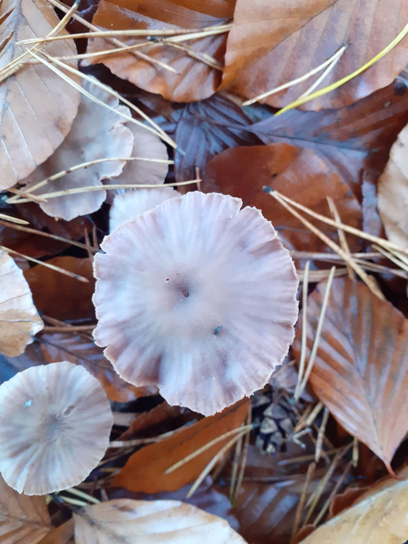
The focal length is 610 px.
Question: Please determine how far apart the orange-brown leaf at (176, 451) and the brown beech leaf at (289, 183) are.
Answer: The vector from the orange-brown leaf at (176, 451) to the brown beech leaf at (289, 183) has a length of 9.4 centimetres.

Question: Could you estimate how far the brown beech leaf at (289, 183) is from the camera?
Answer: The distance from the camera to the brown beech leaf at (289, 183) is 20.0 centimetres.

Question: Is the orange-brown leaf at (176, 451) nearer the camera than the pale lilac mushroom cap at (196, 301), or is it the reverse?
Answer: Between the orange-brown leaf at (176, 451) and the pale lilac mushroom cap at (196, 301), the one more in the foreground is the pale lilac mushroom cap.

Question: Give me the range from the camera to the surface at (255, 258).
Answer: The camera's distance to the surface at (255, 258) comes out to 16.4 centimetres.

